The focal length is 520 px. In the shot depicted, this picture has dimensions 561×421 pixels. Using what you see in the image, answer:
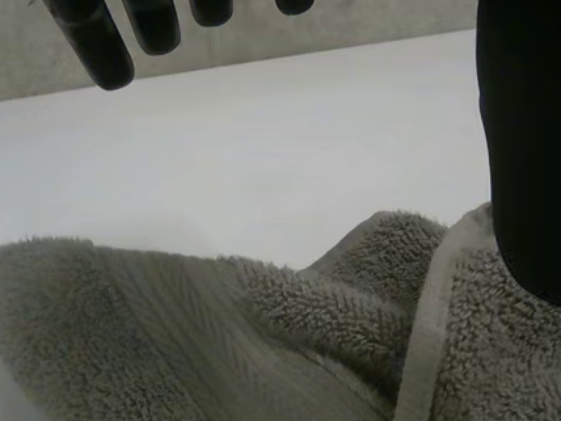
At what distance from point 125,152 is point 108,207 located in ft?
0.320

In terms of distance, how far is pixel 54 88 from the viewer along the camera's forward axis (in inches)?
24.05

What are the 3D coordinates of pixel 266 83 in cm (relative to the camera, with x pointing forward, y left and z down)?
(61.5, 1.6, -15.3)

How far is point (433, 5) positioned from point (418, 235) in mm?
726

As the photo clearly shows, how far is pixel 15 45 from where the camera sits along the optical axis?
1.885 ft

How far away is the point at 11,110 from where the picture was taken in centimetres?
56.0

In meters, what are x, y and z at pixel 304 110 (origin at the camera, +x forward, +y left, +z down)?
(0.522, -0.025, -0.102)

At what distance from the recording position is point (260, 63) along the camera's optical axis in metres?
0.702

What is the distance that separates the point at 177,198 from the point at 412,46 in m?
0.553

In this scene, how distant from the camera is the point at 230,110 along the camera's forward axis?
0.531 m

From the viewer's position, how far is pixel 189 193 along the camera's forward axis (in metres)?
0.376

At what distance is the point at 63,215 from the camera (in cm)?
35.6

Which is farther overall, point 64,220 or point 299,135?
point 299,135

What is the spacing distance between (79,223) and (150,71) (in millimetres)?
362

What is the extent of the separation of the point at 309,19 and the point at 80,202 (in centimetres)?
48.7

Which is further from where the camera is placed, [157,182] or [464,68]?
[464,68]

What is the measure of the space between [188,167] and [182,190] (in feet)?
0.135

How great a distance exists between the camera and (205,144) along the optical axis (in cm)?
45.5

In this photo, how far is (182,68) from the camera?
67.4 centimetres

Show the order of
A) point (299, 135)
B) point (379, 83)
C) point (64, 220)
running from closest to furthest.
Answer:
point (64, 220)
point (299, 135)
point (379, 83)

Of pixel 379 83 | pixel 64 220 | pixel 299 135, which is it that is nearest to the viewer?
pixel 64 220

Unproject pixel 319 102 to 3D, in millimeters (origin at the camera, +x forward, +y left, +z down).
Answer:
(541, -41, -114)

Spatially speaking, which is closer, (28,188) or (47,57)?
(28,188)
